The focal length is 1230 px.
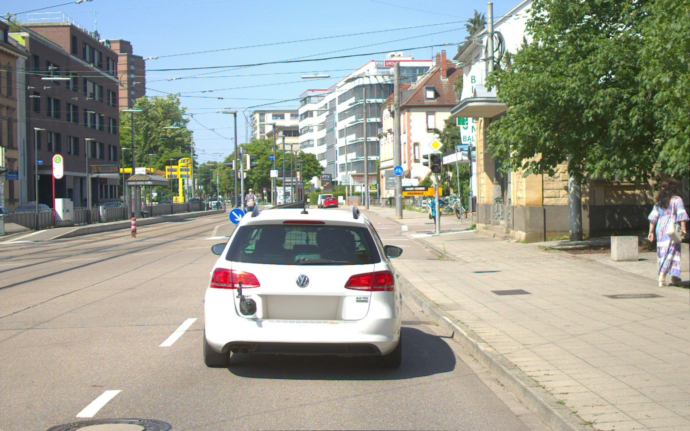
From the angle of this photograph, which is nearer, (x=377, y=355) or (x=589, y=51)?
(x=377, y=355)

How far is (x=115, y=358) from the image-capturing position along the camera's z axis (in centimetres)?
1194

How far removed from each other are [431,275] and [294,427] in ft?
50.3

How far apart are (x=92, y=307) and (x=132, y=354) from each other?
556cm

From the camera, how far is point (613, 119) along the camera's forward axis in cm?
2921

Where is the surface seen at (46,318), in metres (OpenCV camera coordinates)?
(-3.94, 1.42, 16.37)

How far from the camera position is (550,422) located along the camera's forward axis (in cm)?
847

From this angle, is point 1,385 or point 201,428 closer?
point 201,428

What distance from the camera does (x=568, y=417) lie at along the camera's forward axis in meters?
8.19

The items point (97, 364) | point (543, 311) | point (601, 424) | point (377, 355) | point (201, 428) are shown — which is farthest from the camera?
point (543, 311)

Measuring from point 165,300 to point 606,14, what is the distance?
14576 millimetres

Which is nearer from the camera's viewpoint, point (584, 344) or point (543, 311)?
point (584, 344)

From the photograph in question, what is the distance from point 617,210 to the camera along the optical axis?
1412 inches

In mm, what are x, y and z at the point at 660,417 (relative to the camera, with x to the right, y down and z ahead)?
(2041, 1318, 7900)

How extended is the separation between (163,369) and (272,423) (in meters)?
2.83

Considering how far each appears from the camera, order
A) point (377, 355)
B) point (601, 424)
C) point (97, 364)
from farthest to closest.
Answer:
point (97, 364), point (377, 355), point (601, 424)

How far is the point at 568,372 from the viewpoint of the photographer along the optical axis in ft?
33.3

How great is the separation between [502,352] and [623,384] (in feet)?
7.48

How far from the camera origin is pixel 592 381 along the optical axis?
9600 millimetres

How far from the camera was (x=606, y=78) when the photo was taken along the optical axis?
27.7 metres

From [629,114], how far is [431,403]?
19.4m

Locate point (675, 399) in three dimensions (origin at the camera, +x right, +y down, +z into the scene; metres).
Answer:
(2.34, 1.31, 8.64)

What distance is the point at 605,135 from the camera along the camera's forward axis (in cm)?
2851
